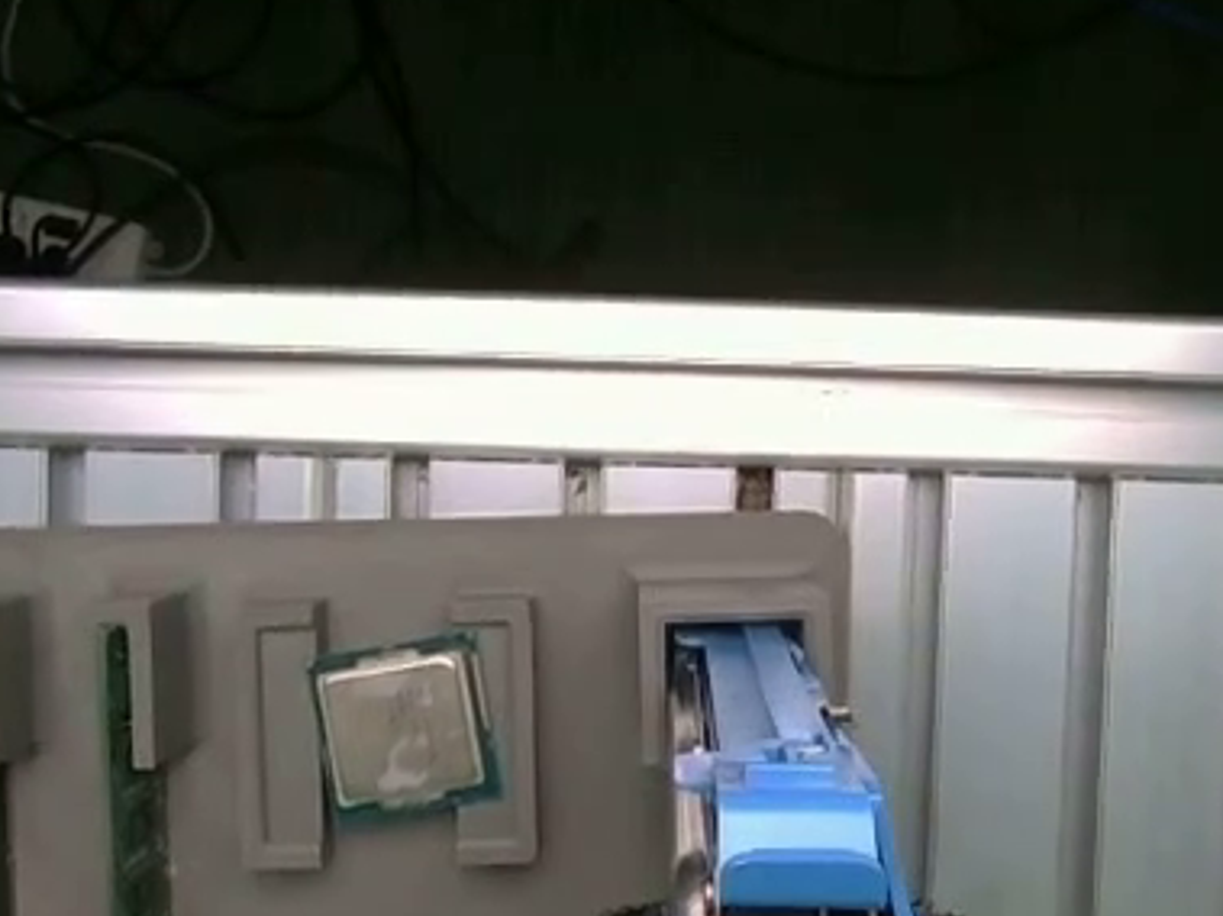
Question: width of the processor chip?
Answer: 36 mm

